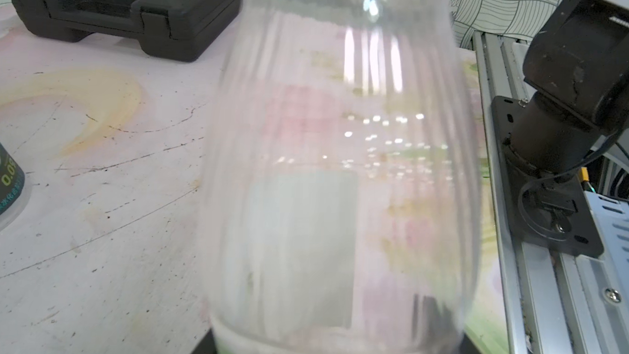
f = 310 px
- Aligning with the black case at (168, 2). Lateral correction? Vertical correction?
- 20.1cm to the left, then 5.9cm up
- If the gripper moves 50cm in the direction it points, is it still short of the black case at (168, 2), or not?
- nope
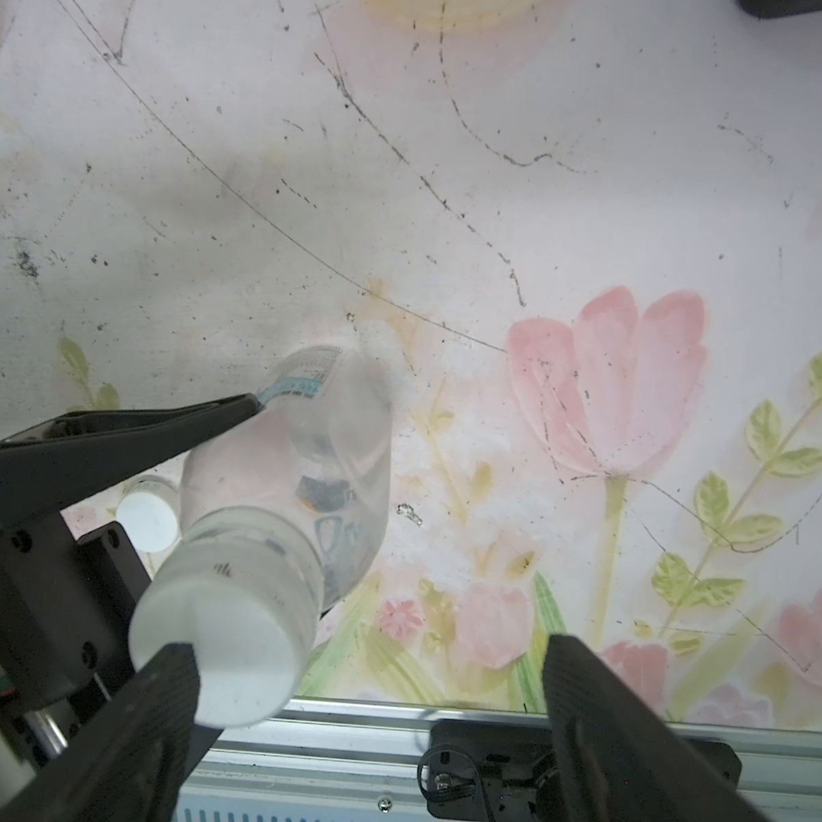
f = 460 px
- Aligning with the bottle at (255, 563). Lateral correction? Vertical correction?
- 2.5cm to the left, then 1.2cm up
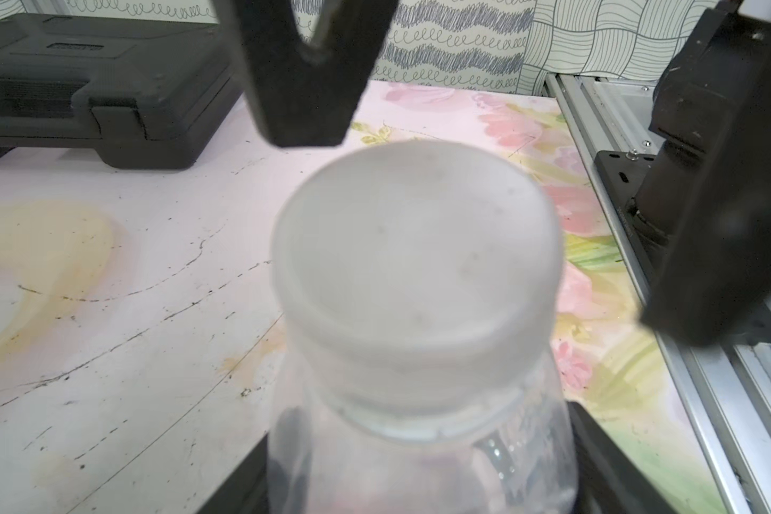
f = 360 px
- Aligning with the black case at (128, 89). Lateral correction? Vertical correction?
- 24.1cm to the left, then 4.7cm up
